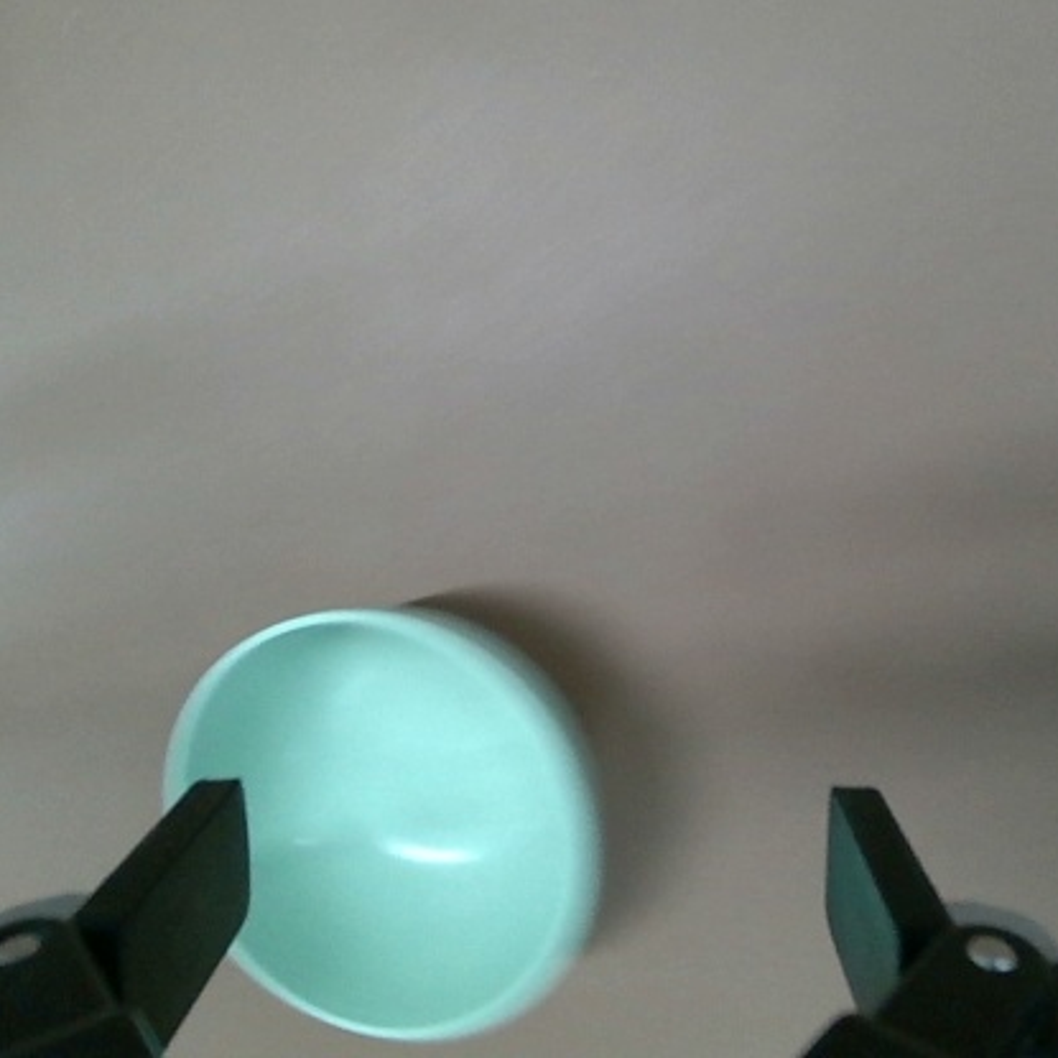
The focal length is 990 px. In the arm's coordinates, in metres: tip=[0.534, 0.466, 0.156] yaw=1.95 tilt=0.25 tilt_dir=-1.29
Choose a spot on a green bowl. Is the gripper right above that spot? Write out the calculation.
Green bowl: at (411, 763)
Going straight down, the gripper lands at: (695, 592)
Error right in the image ≈ -0.095 m
Error up in the image ≈ -0.060 m
Image right, in the arm's axes = (cos(yaw), sin(yaw)) = (cos(1.95), sin(1.95)) = (-0.370, 0.929)
Image up, in the arm's axes = (-sin(yaw), cos(yaw)) = (-0.929, -0.370)
Move = error right × image right + error up × image up = -0.095 × (-0.370, 0.929) + (-0.060) × (-0.929, -0.370) = (0.091, -0.066) m
Target = tip + move = (0.534, 0.466) + (0.091, -0.066) = (0.625, 0.400) m
Length of the move = √(0.091² + (-0.066)²) = 0.112 m
Lined up (within 0.02 m)? 0.112 ≥ 0.02, so no
